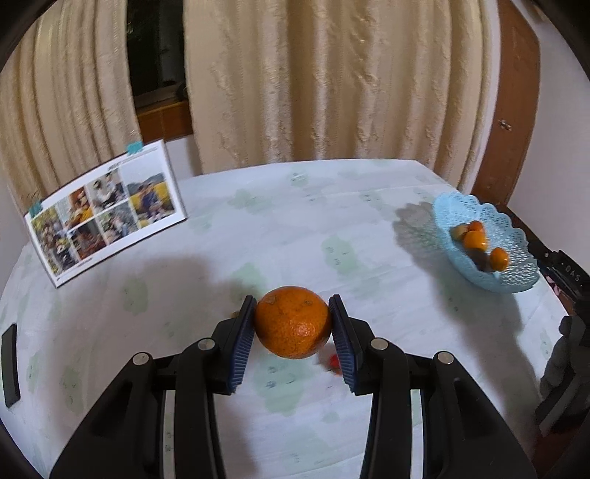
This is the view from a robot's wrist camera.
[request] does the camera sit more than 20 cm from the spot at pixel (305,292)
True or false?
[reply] false
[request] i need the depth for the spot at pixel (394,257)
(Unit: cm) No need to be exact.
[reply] 29 cm
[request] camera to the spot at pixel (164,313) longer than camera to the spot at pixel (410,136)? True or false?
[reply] false
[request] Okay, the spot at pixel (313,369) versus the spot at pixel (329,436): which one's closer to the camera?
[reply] the spot at pixel (329,436)
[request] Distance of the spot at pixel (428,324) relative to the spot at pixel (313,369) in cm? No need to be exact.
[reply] 14 cm
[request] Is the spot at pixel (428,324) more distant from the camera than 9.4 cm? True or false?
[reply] true
